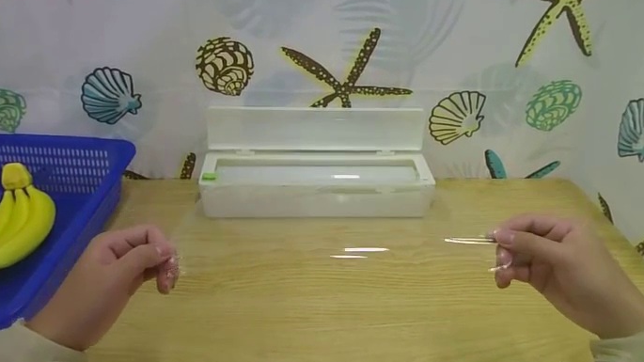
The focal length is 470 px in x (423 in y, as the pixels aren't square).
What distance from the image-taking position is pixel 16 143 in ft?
2.330

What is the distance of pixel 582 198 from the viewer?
786mm

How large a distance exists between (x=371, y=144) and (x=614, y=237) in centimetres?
38.4

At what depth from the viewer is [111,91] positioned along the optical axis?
2.148 feet

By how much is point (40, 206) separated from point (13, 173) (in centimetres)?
6.3

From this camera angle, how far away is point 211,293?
0.604 meters

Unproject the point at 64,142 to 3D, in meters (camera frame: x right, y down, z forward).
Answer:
(-0.402, -0.067, 0.726)

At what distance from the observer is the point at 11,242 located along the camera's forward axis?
58.8 cm

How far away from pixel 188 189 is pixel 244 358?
0.333 metres

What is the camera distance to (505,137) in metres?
0.775

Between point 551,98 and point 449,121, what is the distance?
6.19 inches

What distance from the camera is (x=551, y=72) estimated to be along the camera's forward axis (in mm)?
698

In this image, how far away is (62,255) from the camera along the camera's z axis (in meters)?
0.502

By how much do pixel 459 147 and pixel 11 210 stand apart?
2.206 ft

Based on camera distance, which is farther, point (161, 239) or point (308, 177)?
point (308, 177)

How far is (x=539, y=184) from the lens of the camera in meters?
0.825

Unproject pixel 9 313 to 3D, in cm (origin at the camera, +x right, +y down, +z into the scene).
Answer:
(-29.6, 13.8, 45.5)

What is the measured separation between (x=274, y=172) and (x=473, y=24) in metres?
0.370

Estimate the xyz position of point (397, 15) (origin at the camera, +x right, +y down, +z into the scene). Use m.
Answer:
(0.101, -0.248, 0.619)
